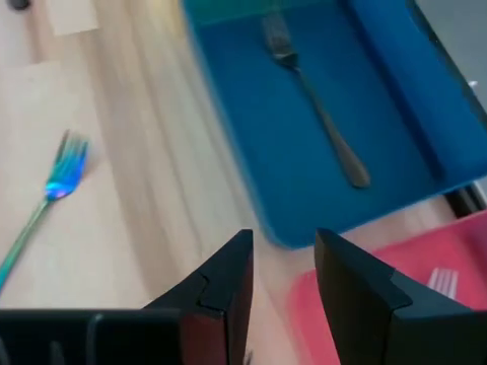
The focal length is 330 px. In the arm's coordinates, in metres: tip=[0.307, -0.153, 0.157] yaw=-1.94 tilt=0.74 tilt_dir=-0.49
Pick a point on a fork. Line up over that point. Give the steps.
Fork: at (66, 173)
Spot straight below the gripper: (247, 281)
Gap right in the image ≈ -0.150 m
Gap up in the image ≈ 0.082 m
Image right, in the arm's axes = (cos(yaw), sin(yaw)) = (cos(-1.94), sin(-1.94)) = (-0.361, -0.933)
Image up, in the arm's axes = (-sin(yaw), cos(yaw)) = (0.933, -0.361)
Move = gap right × image right + gap up × image up = -0.150 × (-0.361, -0.933) + 0.082 × (0.933, -0.361) = (0.131, 0.110) m
New position = tip + move = (0.307, -0.153) + (0.131, 0.110) = (0.438, -0.043) m
Distance to move = √(0.131² + 0.110²) = 0.171 m
Lined up before the move (within 0.02 m)? 0.171 ≥ 0.02, so no
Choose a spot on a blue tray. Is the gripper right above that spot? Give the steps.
Blue tray: at (388, 87)
Spot straight below the gripper: (247, 281)
Gap right in the image ≈ 0.135 m
Gap up in the image ≈ 0.185 m
Image right, in the arm's axes = (cos(yaw), sin(yaw)) = (cos(-1.94), sin(-1.94)) = (-0.361, -0.933)
Image up, in the arm's axes = (-sin(yaw), cos(yaw)) = (0.933, -0.361)
Move = gap right × image right + gap up × image up = 0.135 × (-0.361, -0.933) + 0.185 × (0.933, -0.361) = (0.124, -0.193) m
New position = tip + move = (0.307, -0.153) + (0.124, -0.193) = (0.431, -0.346) m
Distance to move = √(0.124² + (-0.193)²) = 0.229 m
Lined up (within 0.02 m)? 0.229 ≥ 0.02, so no
